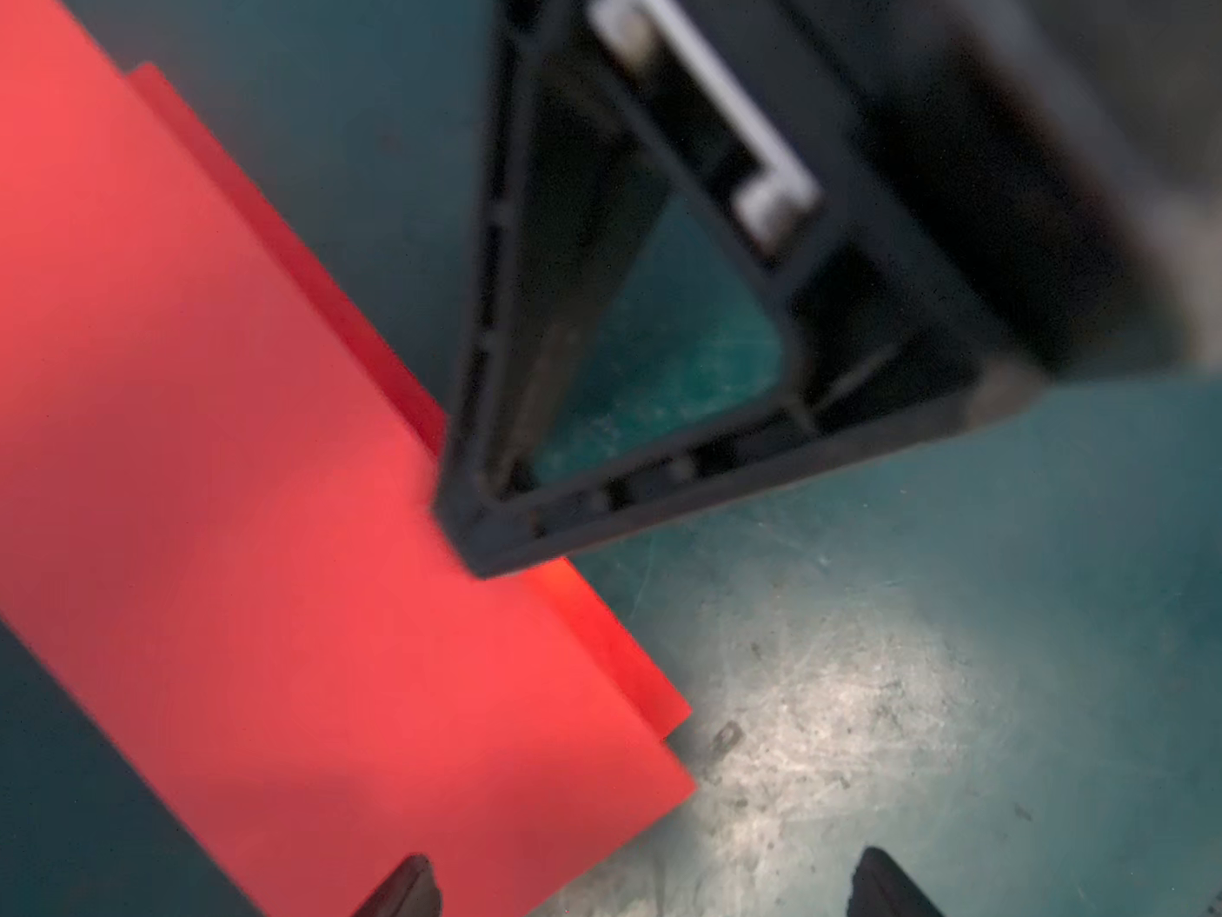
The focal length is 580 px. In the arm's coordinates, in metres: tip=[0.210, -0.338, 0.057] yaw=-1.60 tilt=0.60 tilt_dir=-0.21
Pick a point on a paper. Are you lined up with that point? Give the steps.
Paper: pixel (93, 390)
Going straight down, the gripper lands at: (616, 788)
Error right in the picture: about -0.116 m
Error up in the picture: about 0.085 m
Picture right, in the arm's axes = (cos(yaw), sin(yaw)) = (cos(-1.60), sin(-1.60)) = (-0.029, -1.000)
Picture up, in the arm's axes = (-sin(yaw), cos(yaw)) = (1.000, -0.029)
Move = error right * picture right + error up * picture up = -0.116 * (-0.029, -1.000) + 0.085 * (1.000, -0.029) = (0.088, 0.114) m
New position = tip + move = (0.210, -0.338) + (0.088, 0.114) = (0.298, -0.224) m
Distance to move = sqrt(0.088^2 + 0.114^2) = 0.144 m
Lined up (within 0.02 m)? 0.144 >= 0.02, so no
